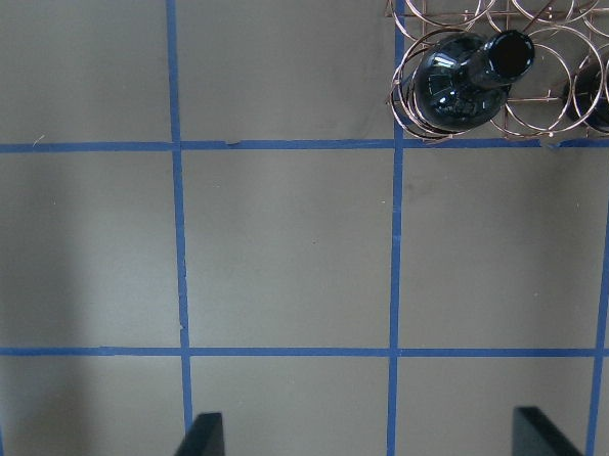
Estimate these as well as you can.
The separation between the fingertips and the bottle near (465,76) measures 9.8 inches.
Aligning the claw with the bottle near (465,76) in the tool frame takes 3.1 inches to the right and 6.2 inches up.
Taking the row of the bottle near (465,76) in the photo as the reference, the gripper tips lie below it.
